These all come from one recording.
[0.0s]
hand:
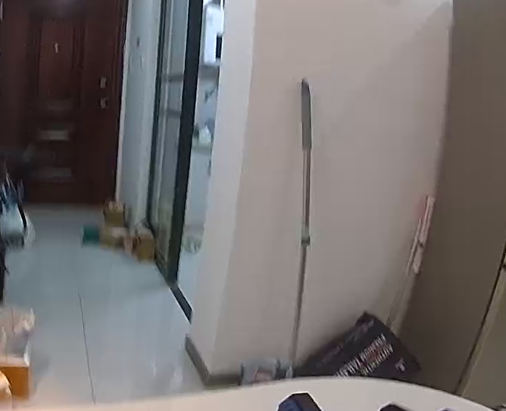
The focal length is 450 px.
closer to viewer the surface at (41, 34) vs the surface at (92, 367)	surface at (92, 367)
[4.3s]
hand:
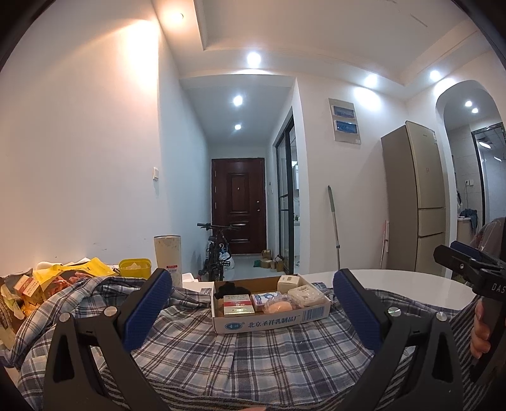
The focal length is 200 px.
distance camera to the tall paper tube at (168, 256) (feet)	1.6
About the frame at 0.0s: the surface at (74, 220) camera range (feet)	11.7
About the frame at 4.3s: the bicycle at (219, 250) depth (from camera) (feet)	8.5
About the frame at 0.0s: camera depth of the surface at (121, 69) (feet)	12.4
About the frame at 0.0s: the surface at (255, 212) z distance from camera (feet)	5.1
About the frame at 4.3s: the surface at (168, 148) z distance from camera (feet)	5.2
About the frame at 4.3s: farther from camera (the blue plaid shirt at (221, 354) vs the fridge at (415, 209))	fridge
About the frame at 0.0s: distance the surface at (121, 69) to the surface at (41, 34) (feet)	2.6
